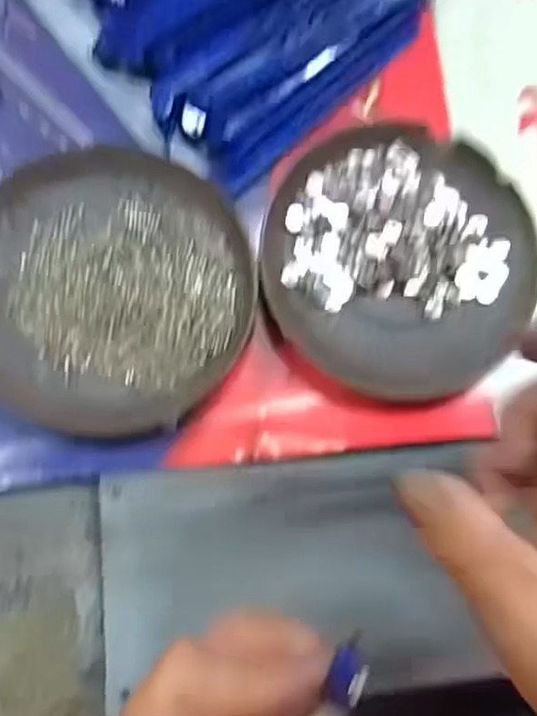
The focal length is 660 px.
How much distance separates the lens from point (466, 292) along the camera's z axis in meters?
0.284

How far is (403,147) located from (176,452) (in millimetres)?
161

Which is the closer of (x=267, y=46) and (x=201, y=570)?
(x=201, y=570)

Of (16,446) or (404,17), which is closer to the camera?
(16,446)

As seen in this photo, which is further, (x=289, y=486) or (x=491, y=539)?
(x=289, y=486)

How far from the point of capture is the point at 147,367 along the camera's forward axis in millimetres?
270

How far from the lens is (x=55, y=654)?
25.4cm

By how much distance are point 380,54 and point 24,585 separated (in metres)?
0.274

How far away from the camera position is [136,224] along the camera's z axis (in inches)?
11.23

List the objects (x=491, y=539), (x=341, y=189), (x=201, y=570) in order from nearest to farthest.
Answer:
1. (x=491, y=539)
2. (x=201, y=570)
3. (x=341, y=189)

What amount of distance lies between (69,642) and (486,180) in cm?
25.7

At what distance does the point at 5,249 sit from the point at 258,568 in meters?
0.164

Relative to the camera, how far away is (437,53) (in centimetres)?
31.6

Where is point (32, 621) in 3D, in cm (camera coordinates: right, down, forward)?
(-9.3, 10.4, 25.7)

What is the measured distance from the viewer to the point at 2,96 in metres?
0.302

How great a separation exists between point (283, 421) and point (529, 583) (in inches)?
5.00

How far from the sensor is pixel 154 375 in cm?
26.9

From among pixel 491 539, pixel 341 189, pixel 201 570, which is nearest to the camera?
pixel 491 539

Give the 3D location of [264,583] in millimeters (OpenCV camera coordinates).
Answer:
(-1, 90, 257)

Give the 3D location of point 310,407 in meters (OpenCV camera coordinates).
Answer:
(0.018, 0.021, 0.274)

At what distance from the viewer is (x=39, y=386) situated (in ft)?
0.873

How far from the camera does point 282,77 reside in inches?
11.88

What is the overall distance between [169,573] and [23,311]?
119 millimetres
